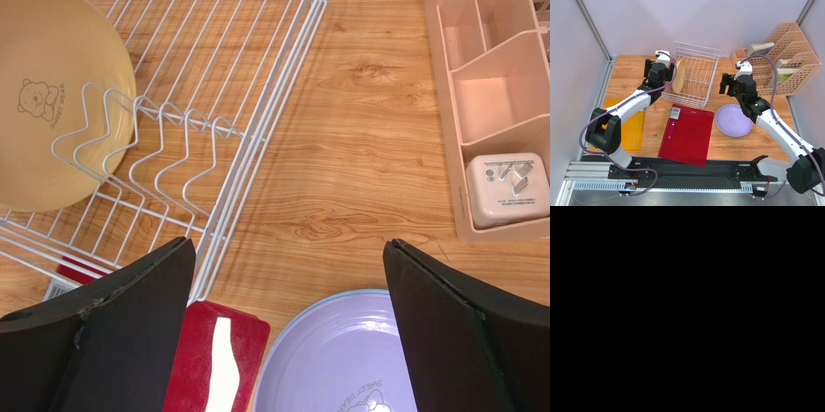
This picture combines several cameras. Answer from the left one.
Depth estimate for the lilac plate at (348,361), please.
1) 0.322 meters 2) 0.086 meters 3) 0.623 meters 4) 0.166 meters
1
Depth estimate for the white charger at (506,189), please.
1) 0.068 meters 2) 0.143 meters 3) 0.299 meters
3
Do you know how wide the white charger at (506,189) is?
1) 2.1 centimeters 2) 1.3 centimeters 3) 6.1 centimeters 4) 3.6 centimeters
3
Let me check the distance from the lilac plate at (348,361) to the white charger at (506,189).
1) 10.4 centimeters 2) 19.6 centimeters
2
